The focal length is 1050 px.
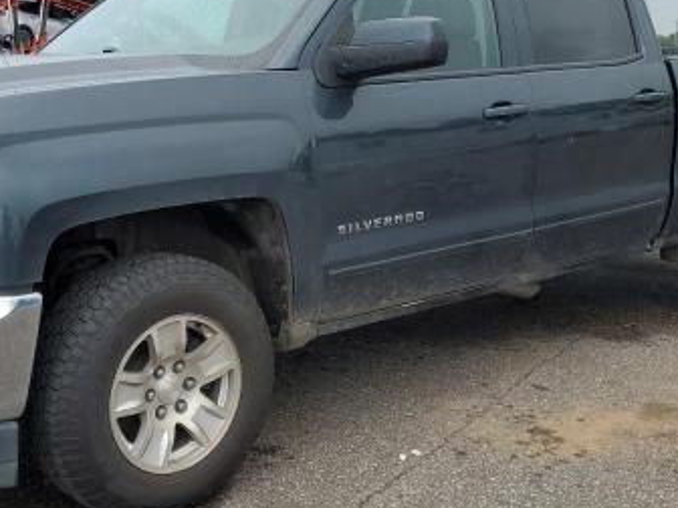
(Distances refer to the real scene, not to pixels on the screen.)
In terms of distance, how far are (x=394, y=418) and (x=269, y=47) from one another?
1505mm

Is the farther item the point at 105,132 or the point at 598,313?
the point at 598,313

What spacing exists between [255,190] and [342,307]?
0.60 metres

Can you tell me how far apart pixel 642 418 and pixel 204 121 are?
2078 millimetres

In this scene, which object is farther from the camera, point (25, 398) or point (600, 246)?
point (600, 246)

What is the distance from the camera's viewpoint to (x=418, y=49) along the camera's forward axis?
11.0ft

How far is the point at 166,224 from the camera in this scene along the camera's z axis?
332cm

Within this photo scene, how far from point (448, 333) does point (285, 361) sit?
3.01ft

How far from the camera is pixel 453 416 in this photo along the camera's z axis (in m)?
4.06

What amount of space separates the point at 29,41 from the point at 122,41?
13893mm

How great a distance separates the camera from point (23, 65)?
3.33m

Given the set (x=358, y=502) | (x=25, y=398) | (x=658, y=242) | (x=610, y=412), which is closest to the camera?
(x=25, y=398)

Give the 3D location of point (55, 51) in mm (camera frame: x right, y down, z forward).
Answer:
(-1142, -817, 4135)

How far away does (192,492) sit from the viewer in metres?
3.15

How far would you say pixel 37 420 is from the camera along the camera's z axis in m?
2.87

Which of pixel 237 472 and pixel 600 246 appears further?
pixel 600 246

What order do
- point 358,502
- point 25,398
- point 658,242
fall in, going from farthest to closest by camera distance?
point 658,242
point 358,502
point 25,398

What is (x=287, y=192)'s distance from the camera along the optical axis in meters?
3.31

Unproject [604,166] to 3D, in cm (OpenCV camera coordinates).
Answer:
(113, -38, 455)

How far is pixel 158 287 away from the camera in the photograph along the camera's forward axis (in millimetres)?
2972

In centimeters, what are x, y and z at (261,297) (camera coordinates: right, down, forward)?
(-27, 15, 356)

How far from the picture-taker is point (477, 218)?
3983mm

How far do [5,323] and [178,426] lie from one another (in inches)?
27.7
